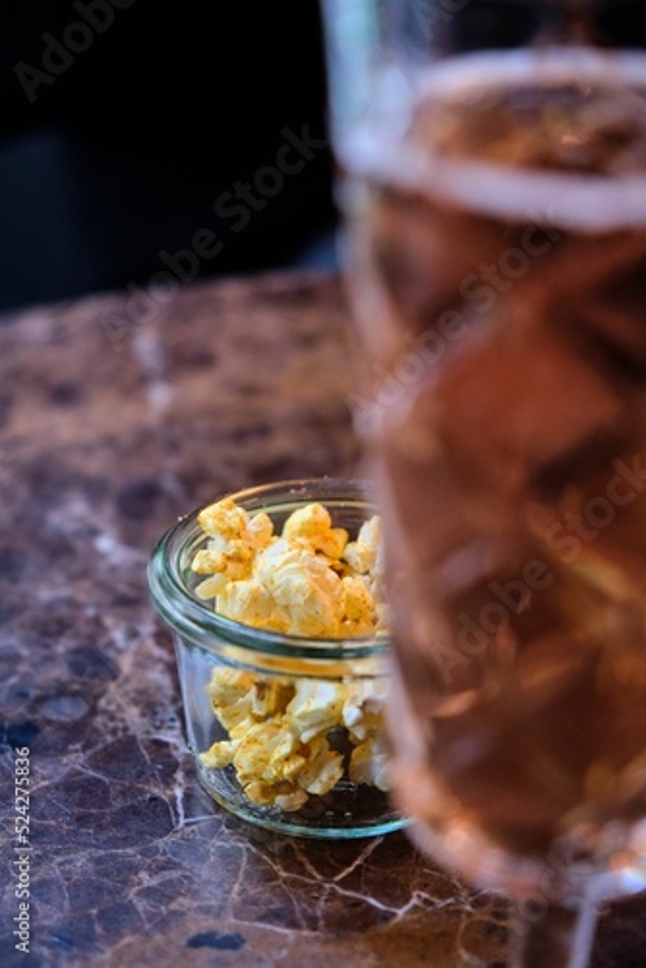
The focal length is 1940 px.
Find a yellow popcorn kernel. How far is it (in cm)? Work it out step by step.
Position in the image: (267, 754)
Edges: (236, 767), (296, 740)
Apparent span = √((296 - 236)² + (767 - 740)²) = 66 px
True span ≈ 1.6 cm
Depth = focal length × true span / apparent span = 1940 × 1.6 / 66 = 47.0 cm
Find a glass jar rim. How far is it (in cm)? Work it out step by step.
Position in the image: (233, 630)
Edges: (153, 603), (376, 512)
Apparent span = √((376 - 153)² + (603 - 512)²) = 241 px
True span ≈ 6.0 cm
Depth = focal length × true span / apparent span = 1940 × 6.0 / 241 = 48.3 cm
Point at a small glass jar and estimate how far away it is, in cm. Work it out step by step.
Position in the image: (277, 684)
Edges: (231, 494), (327, 835)
Apparent span = √((327 - 231)² + (835 - 494)²) = 354 px
True span ≈ 8.6 cm
Depth = focal length × true span / apparent span = 1940 × 8.6 / 354 = 47.1 cm
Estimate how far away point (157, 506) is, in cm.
66.9
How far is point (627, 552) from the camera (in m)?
0.36
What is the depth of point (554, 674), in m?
0.36
